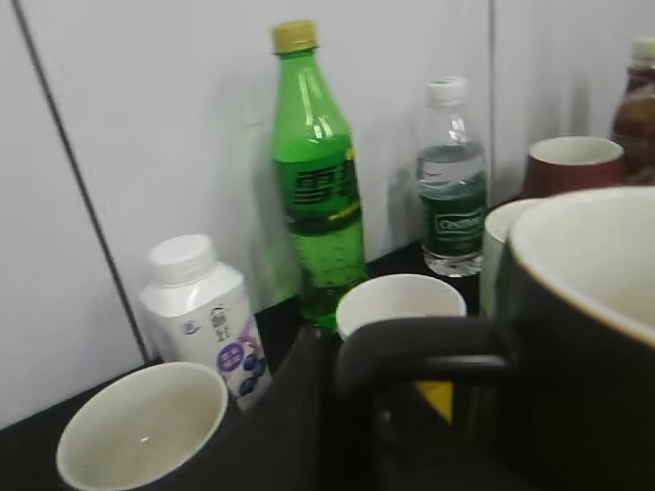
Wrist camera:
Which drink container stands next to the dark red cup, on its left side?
A clear plastic water bottle stands to the left of the dark red cup.
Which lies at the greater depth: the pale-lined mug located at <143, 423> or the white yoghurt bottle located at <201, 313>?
The white yoghurt bottle
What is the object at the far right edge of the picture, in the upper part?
It is a brown bottle with a light-coloured cap.
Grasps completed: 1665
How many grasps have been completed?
A total of 1665 grasps have been completed.
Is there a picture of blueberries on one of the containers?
Yes, one of the containers has blueberries pictured on it.
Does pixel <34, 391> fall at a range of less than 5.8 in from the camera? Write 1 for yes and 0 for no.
0
